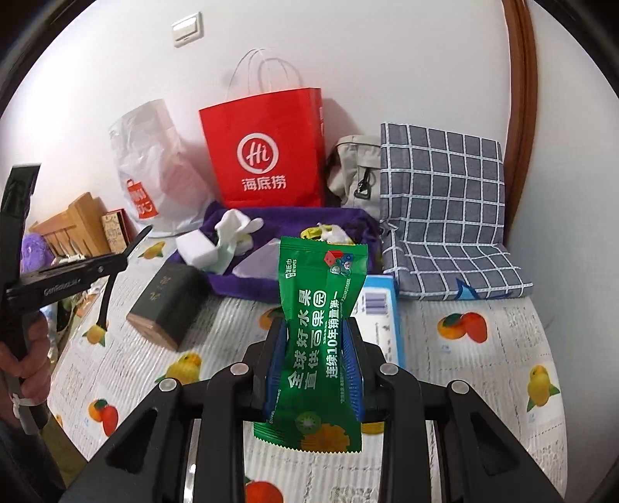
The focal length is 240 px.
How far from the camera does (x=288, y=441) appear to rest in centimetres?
8.9

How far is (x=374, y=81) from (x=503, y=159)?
1.259 feet

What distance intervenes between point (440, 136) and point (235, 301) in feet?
1.46

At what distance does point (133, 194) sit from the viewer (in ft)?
1.34

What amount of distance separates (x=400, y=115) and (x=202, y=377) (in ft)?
2.00

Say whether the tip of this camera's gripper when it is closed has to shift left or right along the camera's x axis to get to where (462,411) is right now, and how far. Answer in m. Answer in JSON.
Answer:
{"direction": "right", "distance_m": 0.044}

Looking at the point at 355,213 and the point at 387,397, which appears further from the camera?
the point at 355,213

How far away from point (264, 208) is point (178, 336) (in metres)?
0.31

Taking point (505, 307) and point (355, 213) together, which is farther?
point (355, 213)

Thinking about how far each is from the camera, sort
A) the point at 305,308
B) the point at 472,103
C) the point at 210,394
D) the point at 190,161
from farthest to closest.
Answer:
the point at 190,161 > the point at 472,103 > the point at 305,308 > the point at 210,394

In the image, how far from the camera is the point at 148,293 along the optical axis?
289 millimetres

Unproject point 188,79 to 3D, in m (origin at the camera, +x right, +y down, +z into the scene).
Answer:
(-0.316, -0.463, 0.402)

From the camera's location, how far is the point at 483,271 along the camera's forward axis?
0.32 m

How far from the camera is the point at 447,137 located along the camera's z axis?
335 millimetres

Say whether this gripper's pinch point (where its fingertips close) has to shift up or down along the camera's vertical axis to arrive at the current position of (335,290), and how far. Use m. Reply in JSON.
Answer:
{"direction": "up", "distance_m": 0.021}

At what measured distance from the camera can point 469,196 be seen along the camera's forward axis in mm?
363

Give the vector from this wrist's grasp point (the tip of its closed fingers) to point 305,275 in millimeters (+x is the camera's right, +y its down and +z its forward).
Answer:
(-6, -29, 9)

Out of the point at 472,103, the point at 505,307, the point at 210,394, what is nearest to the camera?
the point at 210,394

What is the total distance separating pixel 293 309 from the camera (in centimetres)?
12.9

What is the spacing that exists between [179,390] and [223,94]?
60.6 centimetres

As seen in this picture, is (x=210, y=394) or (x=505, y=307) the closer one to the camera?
(x=210, y=394)

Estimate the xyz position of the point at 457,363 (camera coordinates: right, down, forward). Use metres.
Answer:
(0.180, 0.126, 0.242)

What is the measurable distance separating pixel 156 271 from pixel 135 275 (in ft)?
0.20

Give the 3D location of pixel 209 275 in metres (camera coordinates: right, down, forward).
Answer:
(-0.162, 0.019, 0.346)

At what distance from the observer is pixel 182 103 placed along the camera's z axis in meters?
0.45

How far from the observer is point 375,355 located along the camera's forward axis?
3.62 inches

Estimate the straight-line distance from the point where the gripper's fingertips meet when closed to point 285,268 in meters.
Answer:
0.04
